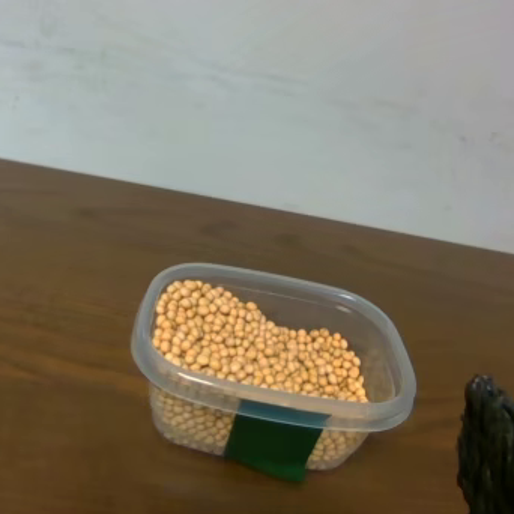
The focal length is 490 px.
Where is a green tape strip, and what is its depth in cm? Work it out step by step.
Location: (269, 444)
Edge pixels: (234, 424), (311, 449)
Apparent size = √((311 − 234)² + (449 − 424)²) = 81 px
Actual size ≈ 4.5 cm
Distance = focal length × actual size ÷ apparent size = 490 × 4.5 ÷ 81 = 27.2 cm
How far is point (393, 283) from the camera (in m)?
0.504
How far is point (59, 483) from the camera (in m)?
0.258
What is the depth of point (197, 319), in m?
0.293
